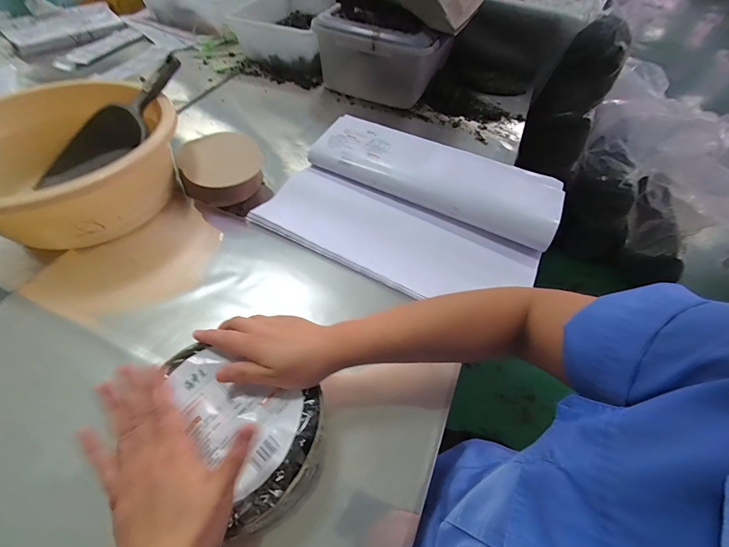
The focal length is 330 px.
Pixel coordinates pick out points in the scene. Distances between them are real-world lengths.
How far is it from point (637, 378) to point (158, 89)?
76.9 centimetres

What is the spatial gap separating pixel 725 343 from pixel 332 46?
919mm

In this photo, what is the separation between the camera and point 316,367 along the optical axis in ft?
1.122

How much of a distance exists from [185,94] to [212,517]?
3.249 feet

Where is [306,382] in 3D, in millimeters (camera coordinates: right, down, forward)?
(-60, 113, 346)

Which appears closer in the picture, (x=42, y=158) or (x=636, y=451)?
(x=636, y=451)

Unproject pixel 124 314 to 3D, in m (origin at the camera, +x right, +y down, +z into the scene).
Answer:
(-0.343, 0.059, 0.477)

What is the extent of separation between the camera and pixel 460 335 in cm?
35.2

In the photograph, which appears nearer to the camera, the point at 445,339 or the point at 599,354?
the point at 599,354

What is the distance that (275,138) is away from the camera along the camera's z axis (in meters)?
0.788

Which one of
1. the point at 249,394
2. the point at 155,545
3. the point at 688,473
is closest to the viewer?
the point at 688,473

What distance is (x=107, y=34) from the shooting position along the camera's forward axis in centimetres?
103.8

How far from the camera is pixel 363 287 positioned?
1.692 feet

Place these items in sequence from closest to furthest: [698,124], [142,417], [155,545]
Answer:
1. [155,545]
2. [142,417]
3. [698,124]

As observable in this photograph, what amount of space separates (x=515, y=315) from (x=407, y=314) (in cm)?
10.9

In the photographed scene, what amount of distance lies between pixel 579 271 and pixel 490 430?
31.97 inches

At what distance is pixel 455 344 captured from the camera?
35.5 centimetres

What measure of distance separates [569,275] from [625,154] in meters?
0.507

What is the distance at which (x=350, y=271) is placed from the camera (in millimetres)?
524

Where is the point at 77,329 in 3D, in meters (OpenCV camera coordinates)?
(-0.387, 0.075, 0.450)

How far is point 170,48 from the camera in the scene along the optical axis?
3.483 feet

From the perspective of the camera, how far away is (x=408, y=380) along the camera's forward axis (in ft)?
1.620

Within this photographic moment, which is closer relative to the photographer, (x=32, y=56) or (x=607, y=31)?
(x=607, y=31)
